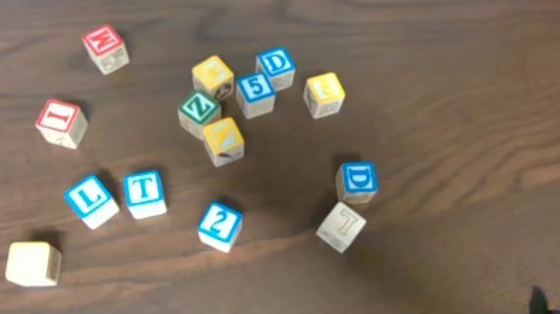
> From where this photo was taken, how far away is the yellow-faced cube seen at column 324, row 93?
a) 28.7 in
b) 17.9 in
b
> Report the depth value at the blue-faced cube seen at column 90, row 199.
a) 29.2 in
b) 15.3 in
b
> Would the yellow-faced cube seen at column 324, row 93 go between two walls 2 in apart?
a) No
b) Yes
b
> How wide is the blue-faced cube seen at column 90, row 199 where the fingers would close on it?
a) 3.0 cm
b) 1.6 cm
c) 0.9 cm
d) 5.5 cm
a
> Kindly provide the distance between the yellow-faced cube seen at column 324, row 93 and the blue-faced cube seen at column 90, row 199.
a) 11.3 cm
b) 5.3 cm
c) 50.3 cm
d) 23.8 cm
d
